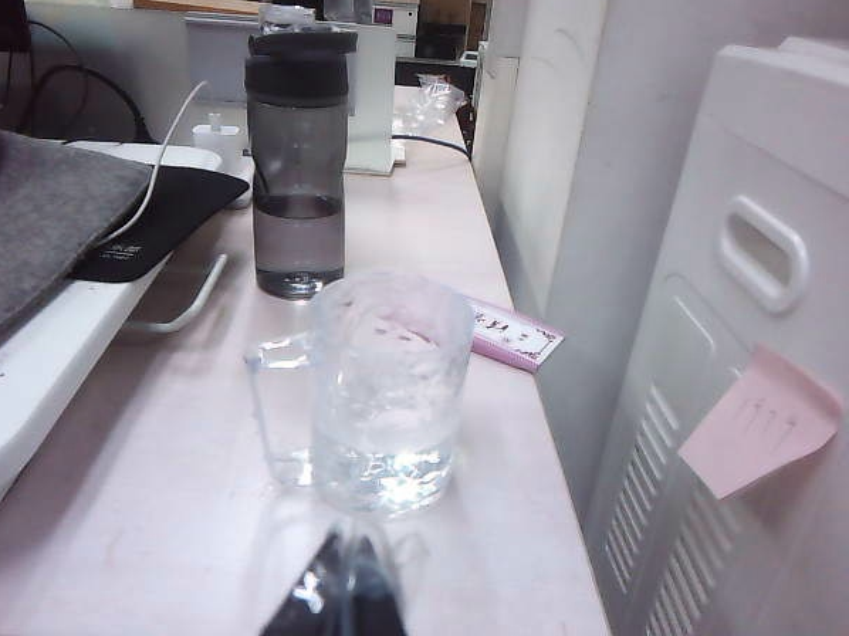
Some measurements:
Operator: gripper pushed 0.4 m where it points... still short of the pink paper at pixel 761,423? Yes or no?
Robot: no
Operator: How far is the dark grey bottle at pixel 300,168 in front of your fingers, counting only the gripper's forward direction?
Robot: ~0.378 m
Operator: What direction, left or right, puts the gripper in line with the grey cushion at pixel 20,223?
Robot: left
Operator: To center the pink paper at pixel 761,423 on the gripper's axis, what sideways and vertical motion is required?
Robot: right: 0.183 m and down: 0.131 m
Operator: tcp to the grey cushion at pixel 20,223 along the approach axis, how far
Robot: ~0.309 m
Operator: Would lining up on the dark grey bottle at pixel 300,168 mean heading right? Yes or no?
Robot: no
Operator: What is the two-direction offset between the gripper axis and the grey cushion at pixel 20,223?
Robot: left: 0.235 m and down: 0.077 m
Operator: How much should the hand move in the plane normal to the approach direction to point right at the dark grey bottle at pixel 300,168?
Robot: left: 0.070 m and down: 0.062 m
